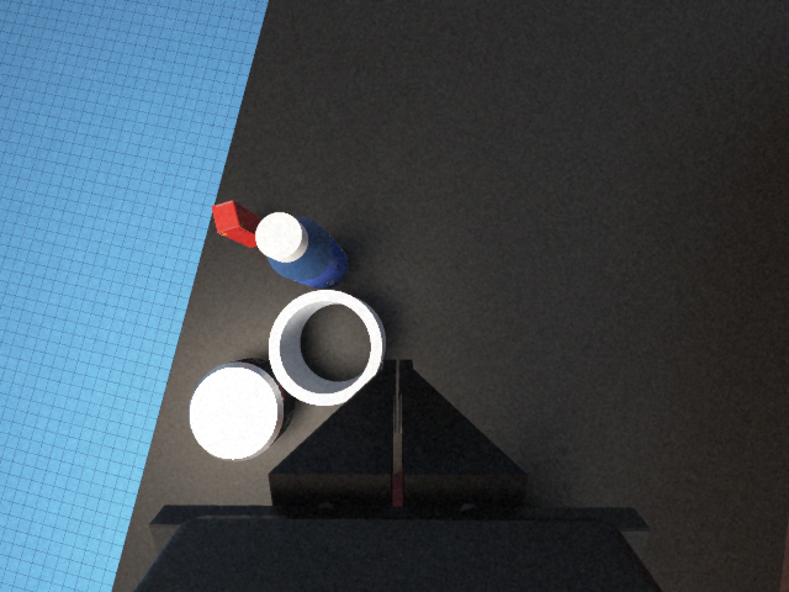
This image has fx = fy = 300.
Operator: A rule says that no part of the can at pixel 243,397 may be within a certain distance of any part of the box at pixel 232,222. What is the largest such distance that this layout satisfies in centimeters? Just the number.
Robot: 11
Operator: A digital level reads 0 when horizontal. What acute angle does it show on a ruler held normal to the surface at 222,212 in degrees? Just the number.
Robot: 90
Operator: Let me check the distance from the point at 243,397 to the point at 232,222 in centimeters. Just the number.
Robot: 15
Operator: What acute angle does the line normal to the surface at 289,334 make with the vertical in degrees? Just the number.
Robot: 90
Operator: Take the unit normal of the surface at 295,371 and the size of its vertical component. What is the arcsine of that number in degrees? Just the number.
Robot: 0
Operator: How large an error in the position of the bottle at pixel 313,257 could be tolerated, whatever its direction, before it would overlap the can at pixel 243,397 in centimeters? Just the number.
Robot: 8
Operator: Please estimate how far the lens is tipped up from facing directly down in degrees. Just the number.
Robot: 5
